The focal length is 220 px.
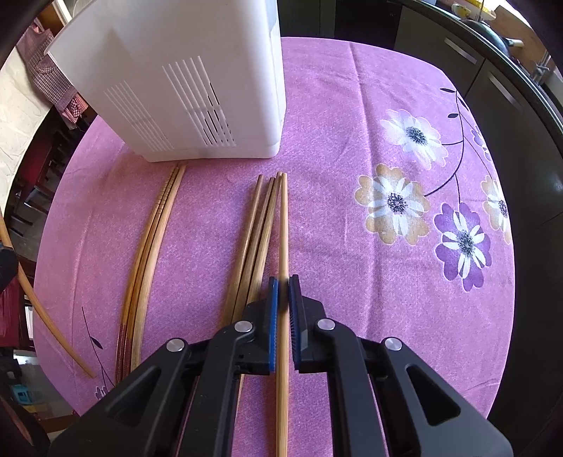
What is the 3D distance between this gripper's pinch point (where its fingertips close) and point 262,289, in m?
0.012

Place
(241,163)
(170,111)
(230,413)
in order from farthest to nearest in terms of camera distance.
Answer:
(241,163)
(170,111)
(230,413)

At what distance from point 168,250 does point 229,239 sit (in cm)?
5.0

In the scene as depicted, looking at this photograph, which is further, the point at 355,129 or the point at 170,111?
the point at 355,129

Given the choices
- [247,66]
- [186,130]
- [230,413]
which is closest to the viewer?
[230,413]

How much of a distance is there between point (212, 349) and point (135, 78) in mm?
142

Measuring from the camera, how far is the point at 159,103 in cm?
10.2

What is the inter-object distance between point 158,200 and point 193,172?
0.038 meters

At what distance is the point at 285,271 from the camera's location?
129 millimetres

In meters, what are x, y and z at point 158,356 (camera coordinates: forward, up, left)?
(0.057, -0.043, 0.042)

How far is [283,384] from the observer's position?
4.34 inches

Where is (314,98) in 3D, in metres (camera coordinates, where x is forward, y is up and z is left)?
(0.183, 0.131, -0.035)

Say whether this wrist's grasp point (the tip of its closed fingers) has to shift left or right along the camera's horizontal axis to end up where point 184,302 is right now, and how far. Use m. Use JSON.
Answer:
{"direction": "left", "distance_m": 0.067}

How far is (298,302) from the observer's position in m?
0.096

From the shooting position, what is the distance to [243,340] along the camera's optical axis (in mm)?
74

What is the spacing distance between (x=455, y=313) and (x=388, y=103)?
206 millimetres

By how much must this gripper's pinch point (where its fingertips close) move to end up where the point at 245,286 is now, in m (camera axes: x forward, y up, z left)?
(0.002, 0.002, 0.023)

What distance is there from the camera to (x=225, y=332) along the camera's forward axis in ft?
0.248

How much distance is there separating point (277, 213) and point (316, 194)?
0.101 ft

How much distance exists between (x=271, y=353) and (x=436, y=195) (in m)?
0.167

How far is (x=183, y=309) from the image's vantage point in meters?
0.133

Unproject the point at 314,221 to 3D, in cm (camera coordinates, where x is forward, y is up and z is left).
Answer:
(14.4, 0.7, -2.3)

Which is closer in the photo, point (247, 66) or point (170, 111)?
point (247, 66)

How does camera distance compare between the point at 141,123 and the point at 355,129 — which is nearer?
the point at 141,123

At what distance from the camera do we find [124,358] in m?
0.119

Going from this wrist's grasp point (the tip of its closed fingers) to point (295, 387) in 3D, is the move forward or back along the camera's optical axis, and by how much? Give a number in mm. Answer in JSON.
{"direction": "back", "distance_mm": 18}

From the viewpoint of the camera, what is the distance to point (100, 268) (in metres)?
0.148
